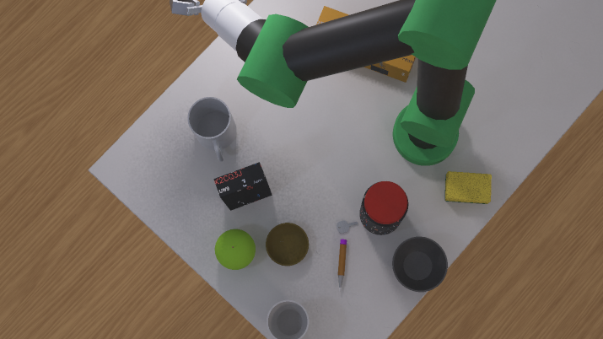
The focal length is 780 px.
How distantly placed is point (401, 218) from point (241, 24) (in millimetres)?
473

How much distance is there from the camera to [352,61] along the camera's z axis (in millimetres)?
1109

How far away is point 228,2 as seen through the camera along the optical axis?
126.8cm

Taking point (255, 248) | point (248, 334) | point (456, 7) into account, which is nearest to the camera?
point (456, 7)

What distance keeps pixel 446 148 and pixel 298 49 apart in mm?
533

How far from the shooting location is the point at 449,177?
1.558 meters

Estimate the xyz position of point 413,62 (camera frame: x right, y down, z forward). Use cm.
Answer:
(23.3, -22.1, 162.2)

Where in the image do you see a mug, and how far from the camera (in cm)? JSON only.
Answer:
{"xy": [212, 124], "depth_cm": 162.2}

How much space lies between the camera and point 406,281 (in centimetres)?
153.1

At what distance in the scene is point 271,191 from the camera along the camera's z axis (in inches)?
62.69

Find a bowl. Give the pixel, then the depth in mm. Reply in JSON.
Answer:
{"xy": [420, 264], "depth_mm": 1548}

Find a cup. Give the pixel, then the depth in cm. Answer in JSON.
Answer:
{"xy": [288, 321], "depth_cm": 153.4}

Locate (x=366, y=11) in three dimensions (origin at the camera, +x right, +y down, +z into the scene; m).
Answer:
(0.091, -0.222, 1.096)

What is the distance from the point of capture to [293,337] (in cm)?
148.6

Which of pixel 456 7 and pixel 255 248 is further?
pixel 255 248

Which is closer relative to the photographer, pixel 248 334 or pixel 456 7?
pixel 456 7

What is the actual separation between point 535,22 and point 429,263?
561 mm

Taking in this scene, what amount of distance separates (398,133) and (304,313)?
40.4 cm

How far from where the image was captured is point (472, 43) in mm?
1013

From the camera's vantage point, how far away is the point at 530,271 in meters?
2.435
